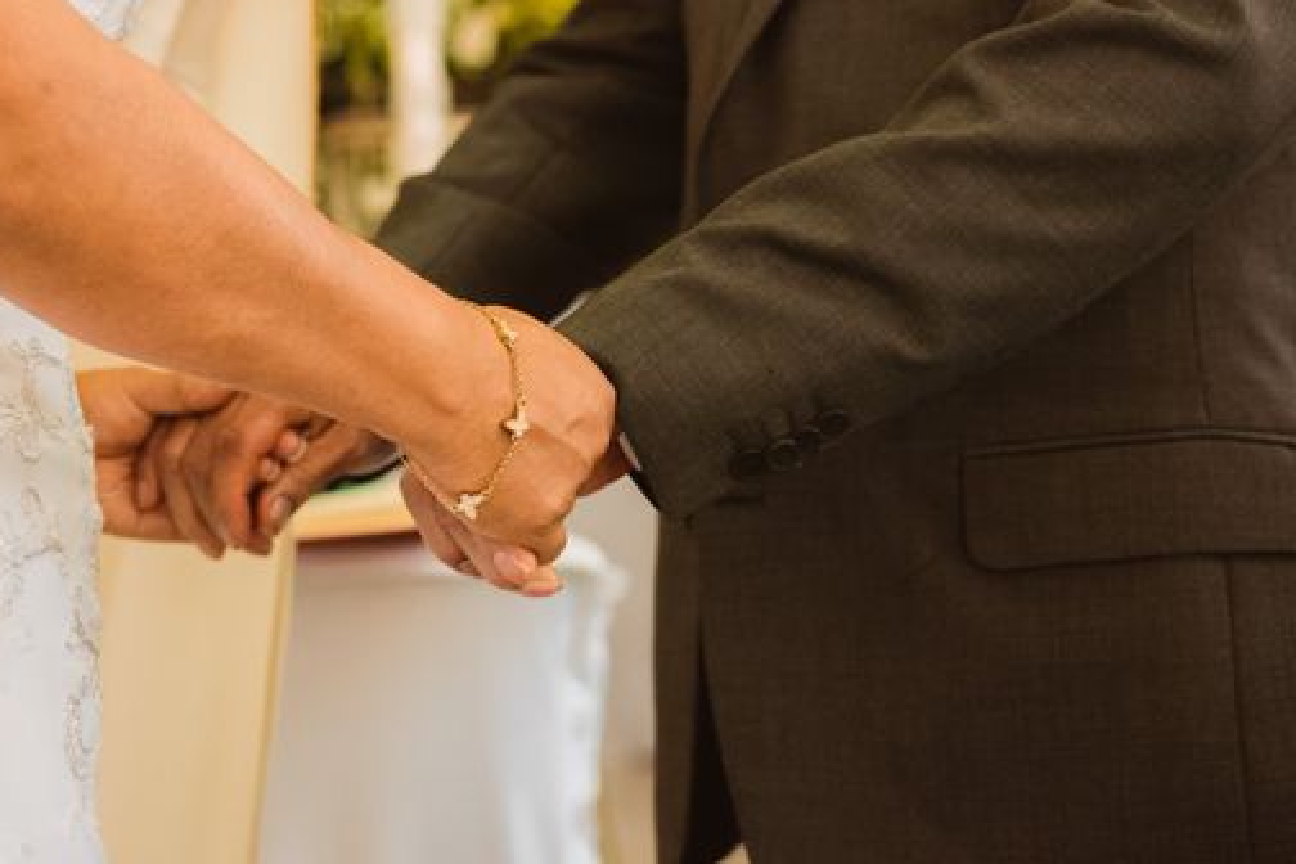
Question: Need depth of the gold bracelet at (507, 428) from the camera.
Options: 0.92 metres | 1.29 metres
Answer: 1.29 metres

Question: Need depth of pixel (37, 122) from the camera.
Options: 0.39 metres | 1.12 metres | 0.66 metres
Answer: 1.12 metres

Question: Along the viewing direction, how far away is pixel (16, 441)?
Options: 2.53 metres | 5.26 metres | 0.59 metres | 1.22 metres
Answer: 1.22 metres

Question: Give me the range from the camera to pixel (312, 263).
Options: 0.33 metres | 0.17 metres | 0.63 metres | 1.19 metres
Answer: 1.19 metres

